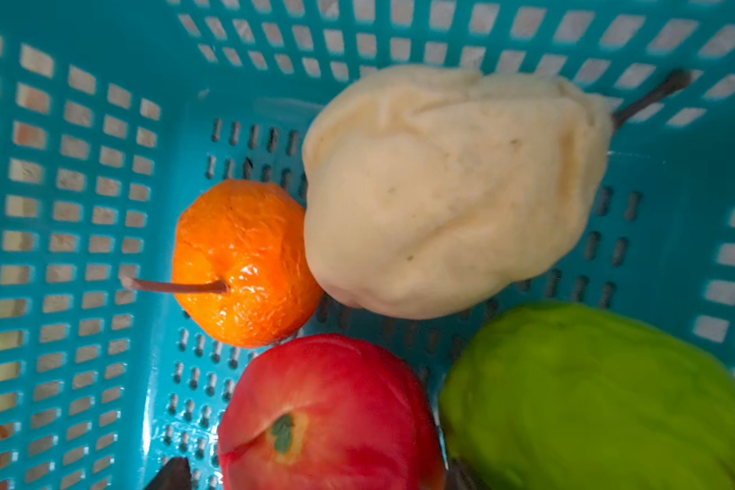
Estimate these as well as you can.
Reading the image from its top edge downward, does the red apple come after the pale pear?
yes
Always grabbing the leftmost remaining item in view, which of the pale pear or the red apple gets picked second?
the pale pear
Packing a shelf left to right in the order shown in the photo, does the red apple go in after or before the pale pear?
before
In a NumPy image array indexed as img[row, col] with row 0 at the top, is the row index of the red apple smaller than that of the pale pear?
no
